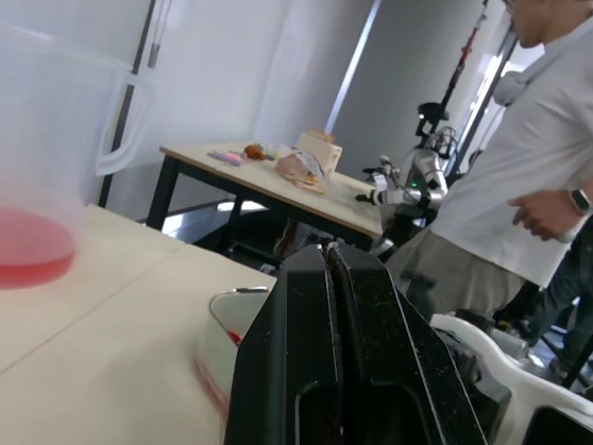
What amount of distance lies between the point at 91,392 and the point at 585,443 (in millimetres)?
337

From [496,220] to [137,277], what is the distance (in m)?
0.824

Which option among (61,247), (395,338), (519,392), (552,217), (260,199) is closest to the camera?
(395,338)

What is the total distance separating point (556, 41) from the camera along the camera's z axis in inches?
38.33

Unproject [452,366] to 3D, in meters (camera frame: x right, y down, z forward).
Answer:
(0.023, 0.022, 0.063)

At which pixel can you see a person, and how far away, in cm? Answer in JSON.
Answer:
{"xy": [521, 161], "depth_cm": 97.0}

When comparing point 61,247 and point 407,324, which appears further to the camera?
point 61,247

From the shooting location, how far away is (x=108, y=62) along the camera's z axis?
43.9cm

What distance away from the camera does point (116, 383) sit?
35.1cm

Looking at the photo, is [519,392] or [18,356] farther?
[18,356]

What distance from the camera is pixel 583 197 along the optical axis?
0.856 meters

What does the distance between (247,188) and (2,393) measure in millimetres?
1056

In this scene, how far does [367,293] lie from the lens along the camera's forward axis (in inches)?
2.75

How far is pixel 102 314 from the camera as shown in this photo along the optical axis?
1.432 ft

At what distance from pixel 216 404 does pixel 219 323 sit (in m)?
0.072

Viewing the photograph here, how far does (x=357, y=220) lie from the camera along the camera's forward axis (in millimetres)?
1366

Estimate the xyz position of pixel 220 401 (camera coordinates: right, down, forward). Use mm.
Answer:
(-66, 157, 361)

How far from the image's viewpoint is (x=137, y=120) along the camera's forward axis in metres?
0.498
